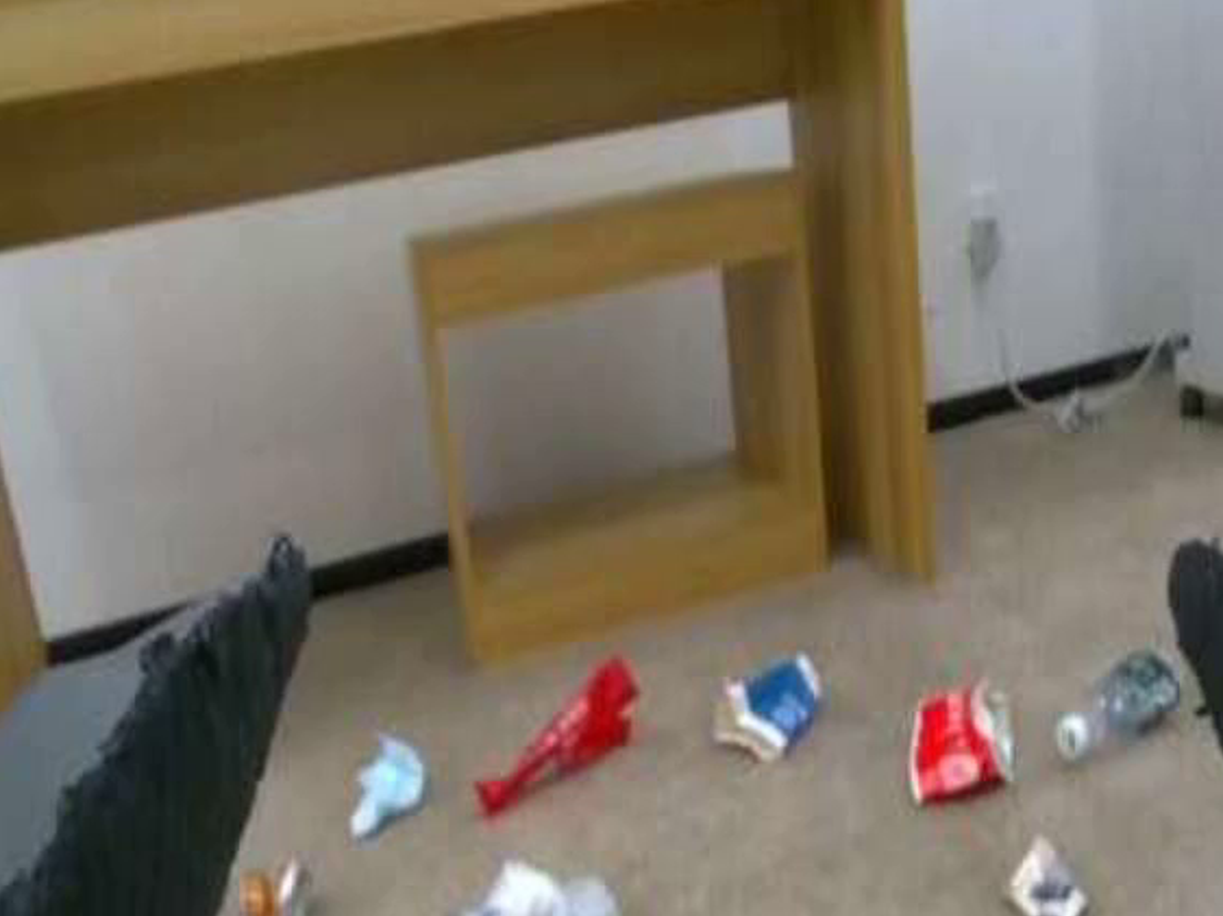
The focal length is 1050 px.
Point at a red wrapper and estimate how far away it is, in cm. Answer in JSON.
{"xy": [588, 727], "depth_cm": 125.6}
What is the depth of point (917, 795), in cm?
108.8
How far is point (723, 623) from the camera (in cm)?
156.6
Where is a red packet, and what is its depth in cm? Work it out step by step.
Pixel: (958, 727)
Edges: (911, 752), (1008, 728)
Apparent size = sqrt((1008 - 911)^2 + (752 - 728)^2) = 100 px
True size: about 10.2 cm
Depth = focal length * true size / apparent size = 1050 * 10.2 / 100 = 107.1 cm
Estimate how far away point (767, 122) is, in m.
2.044
